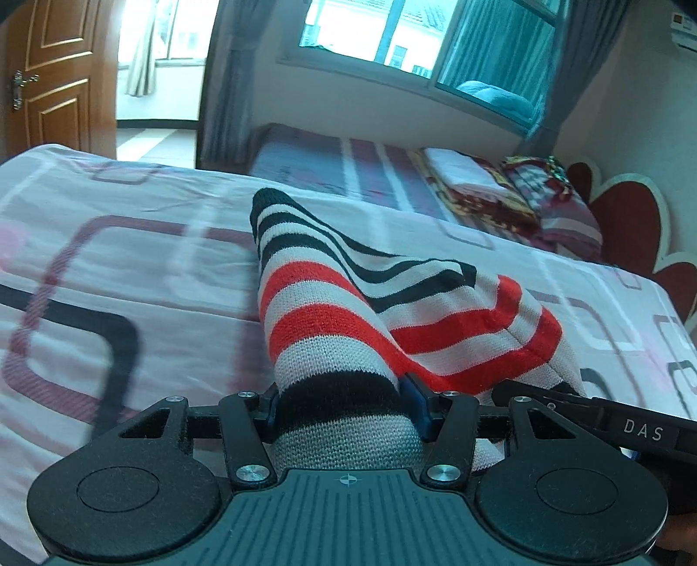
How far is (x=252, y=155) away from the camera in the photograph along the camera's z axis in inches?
60.10

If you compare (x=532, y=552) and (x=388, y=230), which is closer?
(x=532, y=552)

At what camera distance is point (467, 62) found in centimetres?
244.1

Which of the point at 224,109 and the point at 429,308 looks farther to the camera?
the point at 224,109

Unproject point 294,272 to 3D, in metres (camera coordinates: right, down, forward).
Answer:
(-0.027, -0.015, 0.155)

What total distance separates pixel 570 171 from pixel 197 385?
249.3 centimetres

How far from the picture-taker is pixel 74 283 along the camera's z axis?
0.233 m

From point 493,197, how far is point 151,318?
1.384 meters

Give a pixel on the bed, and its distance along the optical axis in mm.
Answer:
(109,278), 252 mm

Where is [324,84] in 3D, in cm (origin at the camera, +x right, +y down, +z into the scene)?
(-14.6, -117.8, 146.9)

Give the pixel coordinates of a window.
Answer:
(392, 39)

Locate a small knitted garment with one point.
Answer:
(348, 314)

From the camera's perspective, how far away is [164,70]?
217.3 centimetres

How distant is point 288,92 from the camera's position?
1.468 meters

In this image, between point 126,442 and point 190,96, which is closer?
point 126,442

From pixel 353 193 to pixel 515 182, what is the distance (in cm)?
102.9

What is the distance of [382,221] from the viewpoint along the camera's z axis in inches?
18.22

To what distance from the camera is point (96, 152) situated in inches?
54.77

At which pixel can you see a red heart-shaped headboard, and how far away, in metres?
(623,204), 1.365 metres

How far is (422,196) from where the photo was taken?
135.0 cm

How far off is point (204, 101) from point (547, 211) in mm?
1886
